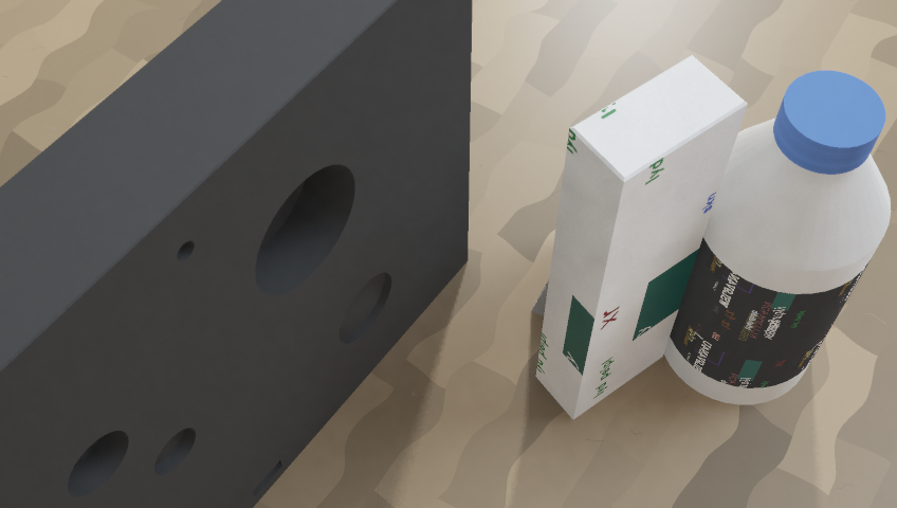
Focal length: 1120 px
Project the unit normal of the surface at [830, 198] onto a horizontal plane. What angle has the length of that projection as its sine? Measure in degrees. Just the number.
58
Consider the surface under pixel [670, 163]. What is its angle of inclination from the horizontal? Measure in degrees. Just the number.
90
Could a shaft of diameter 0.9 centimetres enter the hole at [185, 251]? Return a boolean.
False
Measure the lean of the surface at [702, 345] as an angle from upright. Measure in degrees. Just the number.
0
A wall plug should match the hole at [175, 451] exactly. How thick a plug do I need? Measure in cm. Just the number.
1.7
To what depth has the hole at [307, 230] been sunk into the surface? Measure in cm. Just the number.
1.9
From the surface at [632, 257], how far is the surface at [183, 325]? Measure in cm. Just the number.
13.8
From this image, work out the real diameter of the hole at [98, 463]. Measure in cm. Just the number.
2.1
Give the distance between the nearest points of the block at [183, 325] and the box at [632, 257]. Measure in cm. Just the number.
5.4
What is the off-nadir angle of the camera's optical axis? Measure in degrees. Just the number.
33
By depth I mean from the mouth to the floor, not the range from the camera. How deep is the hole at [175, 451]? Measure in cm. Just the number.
0.5
